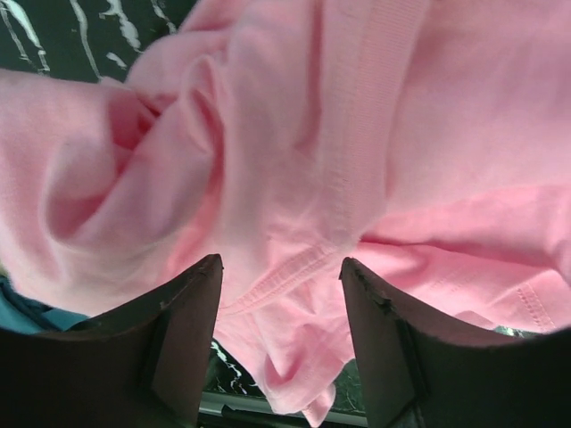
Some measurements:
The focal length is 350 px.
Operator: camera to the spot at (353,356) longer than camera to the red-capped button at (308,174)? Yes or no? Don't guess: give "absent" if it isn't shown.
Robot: absent
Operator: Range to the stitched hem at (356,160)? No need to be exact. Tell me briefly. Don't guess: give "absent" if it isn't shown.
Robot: The distance from the camera to the stitched hem at (356,160) is 14 cm.
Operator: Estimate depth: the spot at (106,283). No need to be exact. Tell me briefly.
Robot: Looking through the camera, the spot at (106,283) is about 15 cm away.
